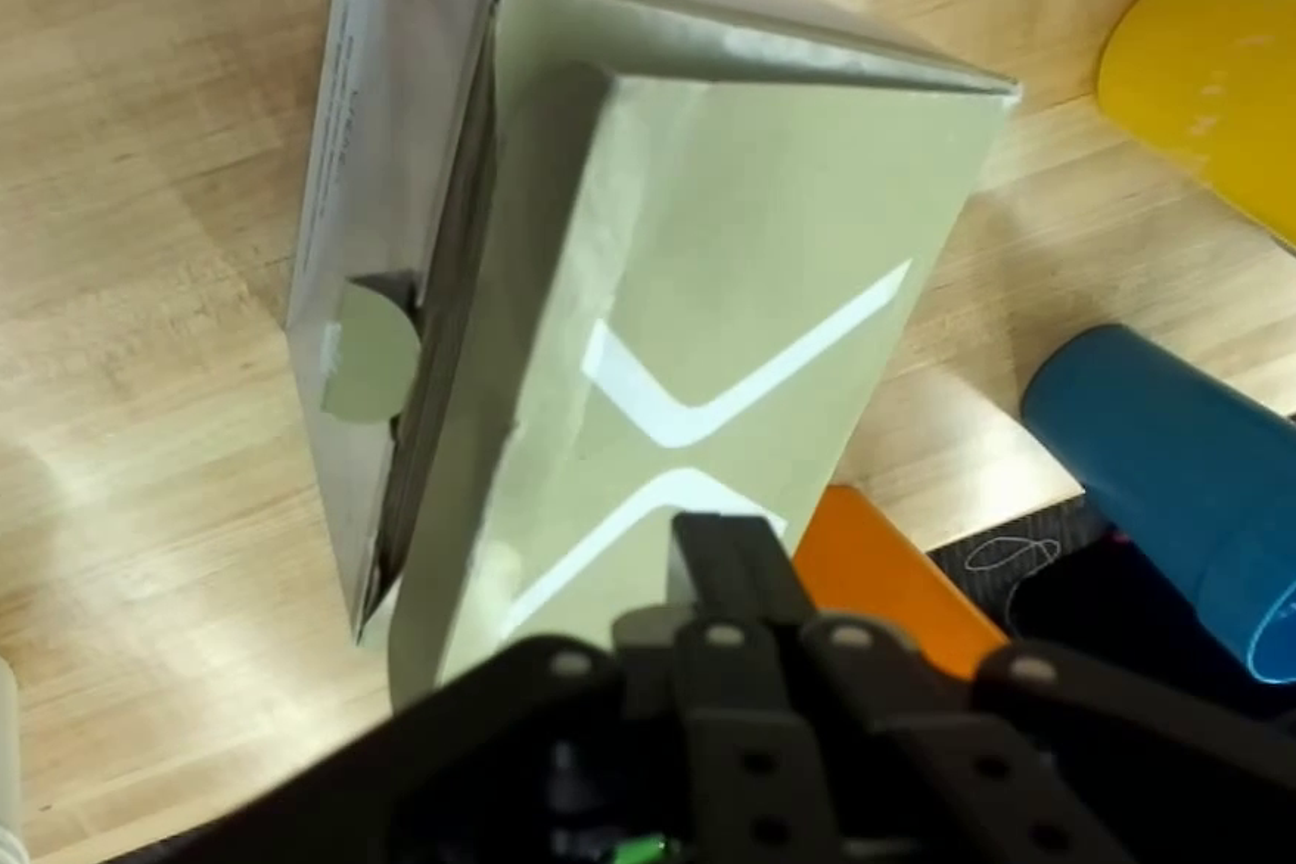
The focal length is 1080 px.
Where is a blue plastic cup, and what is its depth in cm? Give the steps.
Pixel: (1225, 496)
Opposite edges: (1175, 590), (1277, 416)
Size in the image = √((1277 - 1175)² + (590 - 416)²) = 202 px
Real size ≈ 7.9 cm
Distance from the camera = focal length × real size / size in the image = 1080 × 7.9 / 202 = 42.2 cm
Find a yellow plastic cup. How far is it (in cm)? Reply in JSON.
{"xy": [1271, 124], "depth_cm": 33.7}
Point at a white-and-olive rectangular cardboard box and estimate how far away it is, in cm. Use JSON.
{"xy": [739, 236], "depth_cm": 19.7}
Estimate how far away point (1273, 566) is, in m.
0.391
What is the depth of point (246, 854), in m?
0.090
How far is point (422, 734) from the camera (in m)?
0.106
